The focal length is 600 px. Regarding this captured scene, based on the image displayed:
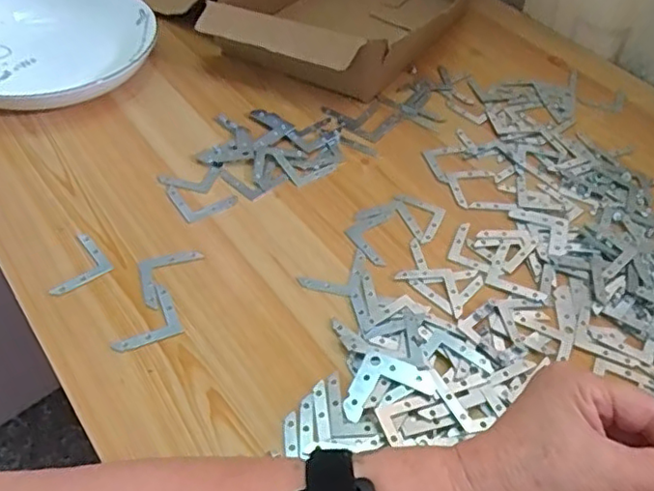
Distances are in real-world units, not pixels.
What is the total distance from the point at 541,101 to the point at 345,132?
0.21 meters

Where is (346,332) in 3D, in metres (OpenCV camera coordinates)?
(0.013, 0.056, 0.388)

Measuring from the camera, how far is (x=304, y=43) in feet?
1.81

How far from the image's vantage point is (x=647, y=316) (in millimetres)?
409

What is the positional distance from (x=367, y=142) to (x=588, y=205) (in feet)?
0.64

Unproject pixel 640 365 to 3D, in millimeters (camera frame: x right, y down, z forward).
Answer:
(204, 78, 384)

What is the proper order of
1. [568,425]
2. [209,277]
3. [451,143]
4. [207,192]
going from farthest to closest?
[451,143], [207,192], [209,277], [568,425]

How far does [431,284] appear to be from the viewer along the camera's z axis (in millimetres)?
424

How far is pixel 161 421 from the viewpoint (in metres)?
0.35

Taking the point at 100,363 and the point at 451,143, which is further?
the point at 451,143

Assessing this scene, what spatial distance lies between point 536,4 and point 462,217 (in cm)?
39.1

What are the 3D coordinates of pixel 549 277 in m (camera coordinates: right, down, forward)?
(0.161, 0.023, 0.431)

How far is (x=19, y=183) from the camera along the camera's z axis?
0.48m

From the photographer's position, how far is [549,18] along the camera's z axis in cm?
71.4

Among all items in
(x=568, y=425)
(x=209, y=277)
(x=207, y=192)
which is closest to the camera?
(x=568, y=425)

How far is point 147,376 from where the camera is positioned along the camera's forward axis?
366mm

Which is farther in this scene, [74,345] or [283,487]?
[74,345]

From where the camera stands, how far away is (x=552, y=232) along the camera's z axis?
461 mm

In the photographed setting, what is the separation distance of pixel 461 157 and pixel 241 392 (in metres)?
0.29

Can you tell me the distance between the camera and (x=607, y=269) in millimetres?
435

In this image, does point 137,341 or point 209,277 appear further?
point 209,277

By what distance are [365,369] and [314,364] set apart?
3.2cm

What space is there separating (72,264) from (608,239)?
0.39 meters
